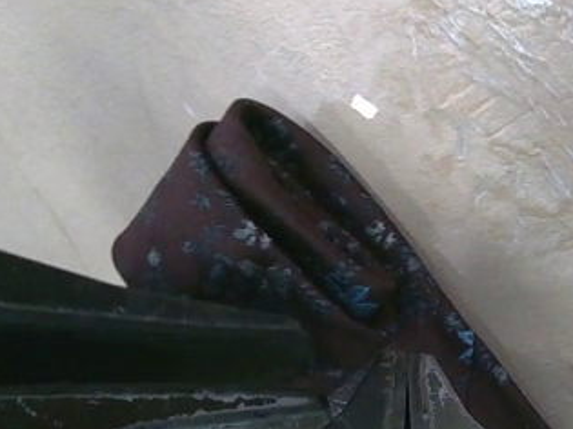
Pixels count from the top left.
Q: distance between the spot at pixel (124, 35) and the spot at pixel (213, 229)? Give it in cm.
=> 9.0 cm.
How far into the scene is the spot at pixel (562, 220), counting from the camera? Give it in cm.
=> 15.7 cm.
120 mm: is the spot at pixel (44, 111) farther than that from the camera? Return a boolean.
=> True
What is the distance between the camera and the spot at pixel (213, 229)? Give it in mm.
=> 163 mm.
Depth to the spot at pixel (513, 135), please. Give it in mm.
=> 161 mm.
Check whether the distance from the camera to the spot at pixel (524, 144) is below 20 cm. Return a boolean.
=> True
